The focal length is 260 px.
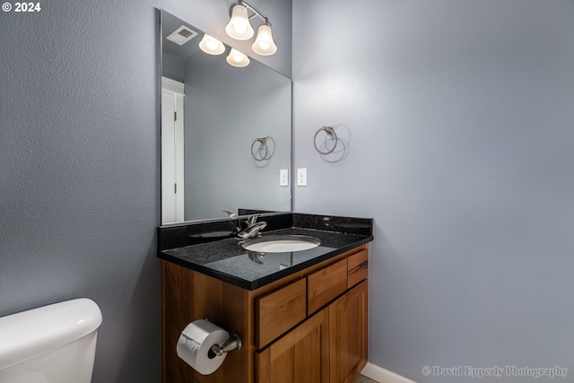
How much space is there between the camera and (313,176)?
1.72 meters

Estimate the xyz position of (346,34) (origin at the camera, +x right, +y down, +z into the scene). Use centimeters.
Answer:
(37, -97, 158)

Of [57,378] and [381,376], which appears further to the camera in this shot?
[381,376]

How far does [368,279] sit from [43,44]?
1.74 meters

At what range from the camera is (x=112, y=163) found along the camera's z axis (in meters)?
0.99

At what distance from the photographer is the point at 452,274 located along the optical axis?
126 centimetres

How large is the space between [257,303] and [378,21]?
63.3 inches

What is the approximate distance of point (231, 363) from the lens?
852mm

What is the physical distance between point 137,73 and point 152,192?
0.50 metres

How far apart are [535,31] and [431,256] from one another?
1079 mm

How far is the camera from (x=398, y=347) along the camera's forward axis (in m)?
1.40

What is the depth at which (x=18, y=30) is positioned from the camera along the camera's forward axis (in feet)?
2.63

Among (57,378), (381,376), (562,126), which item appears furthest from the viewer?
(381,376)

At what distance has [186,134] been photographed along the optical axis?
1.26 meters

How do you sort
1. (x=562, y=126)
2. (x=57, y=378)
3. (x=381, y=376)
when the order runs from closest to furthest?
(x=57, y=378)
(x=562, y=126)
(x=381, y=376)

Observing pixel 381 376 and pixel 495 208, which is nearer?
pixel 495 208

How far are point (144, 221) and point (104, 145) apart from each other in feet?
1.09

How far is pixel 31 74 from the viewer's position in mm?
822

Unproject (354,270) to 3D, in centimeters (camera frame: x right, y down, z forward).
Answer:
(35, 41, 134)

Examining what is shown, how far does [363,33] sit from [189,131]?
1164 mm

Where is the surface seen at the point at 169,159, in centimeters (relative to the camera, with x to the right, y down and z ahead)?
(-54, -15, 119)

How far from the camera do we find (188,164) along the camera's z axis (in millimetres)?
1268

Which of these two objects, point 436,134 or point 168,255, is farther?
point 436,134
